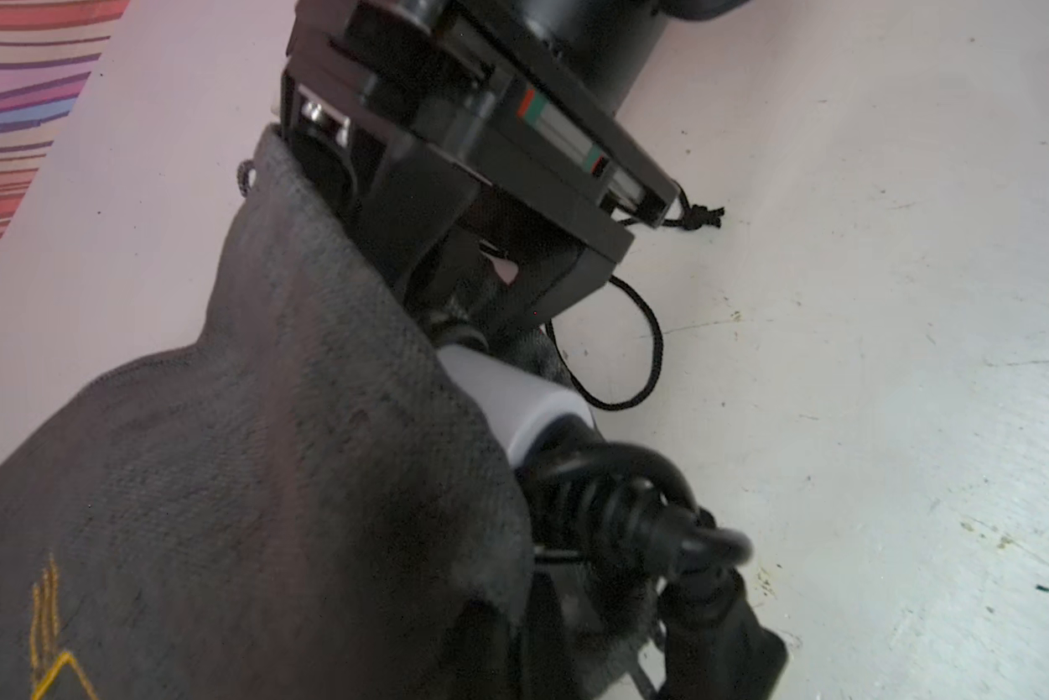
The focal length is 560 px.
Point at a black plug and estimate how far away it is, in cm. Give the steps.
Pixel: (724, 653)
Opposite edges: (665, 664), (781, 670)
Size in the image = sqrt((781 - 665)**2 + (670 - 664)**2) = 116 px
Real size ~ 2.2 cm
Depth = focal length * real size / size in the image = 560 * 2.2 / 116 = 10.6 cm
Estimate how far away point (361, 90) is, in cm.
11.7
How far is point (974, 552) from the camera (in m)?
0.187
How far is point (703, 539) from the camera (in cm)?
9.6
